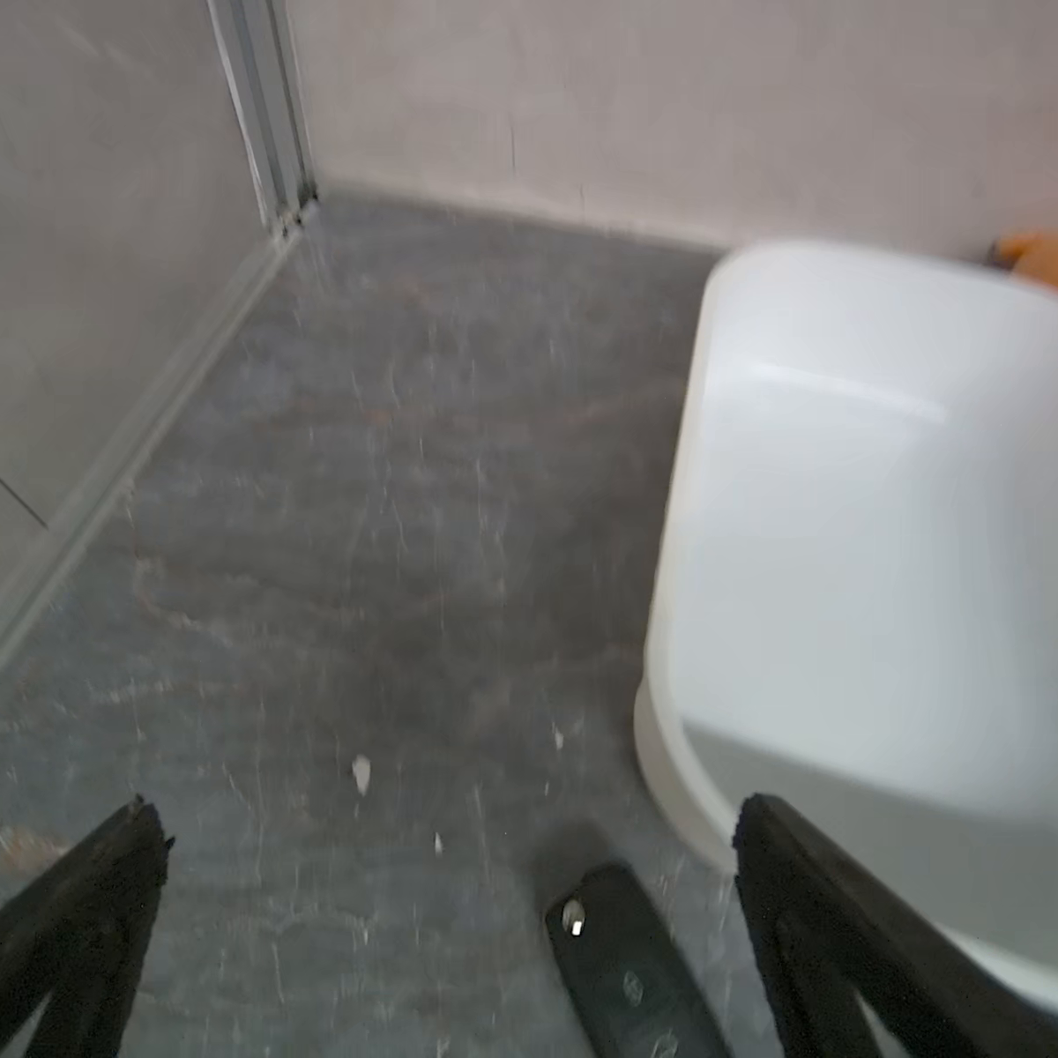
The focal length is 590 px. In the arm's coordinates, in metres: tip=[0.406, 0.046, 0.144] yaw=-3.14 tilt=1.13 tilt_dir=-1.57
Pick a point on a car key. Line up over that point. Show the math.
Car key: at (641, 1008)
Where the gripper would land: (447, 917)
Offset right in the image ≈ 0.053 m
Offset up in the image ≈ -0.021 m
Image right, in the arm's axes = (cos(yaw), sin(yaw)) = (cos(-3.14), sin(-3.14)) = (-1.000, -0.002)
Image up, in the arm's axes = (-sin(yaw), cos(yaw)) = (0.002, -1.000)
Move = offset right * image right + offset up * image up = 0.053 * (-1.000, -0.002) + (-0.021) * (0.002, -1.000) = (-0.053, 0.021) m
New position = tip + move = (0.406, 0.046) + (-0.053, 0.021) = (0.353, 0.067) m
Distance to move = sqrt((-0.053)^2 + 0.021^2) = 0.057 m
Lined up before the move (within 0.02 m)? 0.057 >= 0.02, so no
